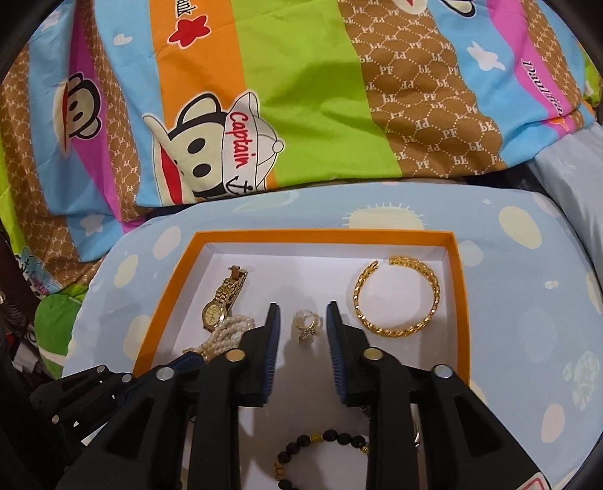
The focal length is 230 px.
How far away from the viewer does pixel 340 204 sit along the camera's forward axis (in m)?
0.212

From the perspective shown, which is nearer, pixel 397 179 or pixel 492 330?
pixel 492 330

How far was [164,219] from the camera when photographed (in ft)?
0.969

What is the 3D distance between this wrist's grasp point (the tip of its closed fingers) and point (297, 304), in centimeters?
3.3

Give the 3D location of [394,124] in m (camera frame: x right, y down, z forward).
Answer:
(0.108, -0.151, 0.229)

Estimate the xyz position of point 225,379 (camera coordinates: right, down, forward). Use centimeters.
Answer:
(-2.5, 4.0, 6.4)

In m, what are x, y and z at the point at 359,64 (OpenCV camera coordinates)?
(0.068, -0.226, 0.205)

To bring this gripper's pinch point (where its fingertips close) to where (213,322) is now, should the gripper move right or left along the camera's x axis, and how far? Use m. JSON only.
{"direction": "left", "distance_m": 0.068}

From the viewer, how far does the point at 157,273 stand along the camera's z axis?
223 mm

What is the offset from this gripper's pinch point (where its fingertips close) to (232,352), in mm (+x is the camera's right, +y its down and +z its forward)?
(-27, 0, -51)

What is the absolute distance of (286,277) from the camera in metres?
0.177

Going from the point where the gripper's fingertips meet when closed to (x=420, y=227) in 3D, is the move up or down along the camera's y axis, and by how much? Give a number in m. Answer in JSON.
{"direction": "up", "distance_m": 0.058}

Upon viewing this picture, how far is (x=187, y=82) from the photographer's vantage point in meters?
0.236

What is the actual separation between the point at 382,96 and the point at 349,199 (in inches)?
6.04

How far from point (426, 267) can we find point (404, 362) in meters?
0.065

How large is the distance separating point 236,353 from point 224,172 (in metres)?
0.265

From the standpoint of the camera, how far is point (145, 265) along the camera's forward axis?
0.782ft

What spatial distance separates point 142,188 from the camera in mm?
328

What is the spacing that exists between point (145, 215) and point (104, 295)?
19.0 cm

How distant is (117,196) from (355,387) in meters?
0.532

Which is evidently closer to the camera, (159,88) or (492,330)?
(492,330)

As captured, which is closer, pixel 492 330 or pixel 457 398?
pixel 457 398

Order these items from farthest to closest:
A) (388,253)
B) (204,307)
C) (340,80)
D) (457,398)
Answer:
(340,80), (204,307), (388,253), (457,398)

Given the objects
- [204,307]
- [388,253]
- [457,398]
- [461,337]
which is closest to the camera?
[457,398]

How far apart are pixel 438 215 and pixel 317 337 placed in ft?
0.470

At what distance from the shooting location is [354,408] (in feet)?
0.366

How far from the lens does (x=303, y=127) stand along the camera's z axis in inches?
10.56
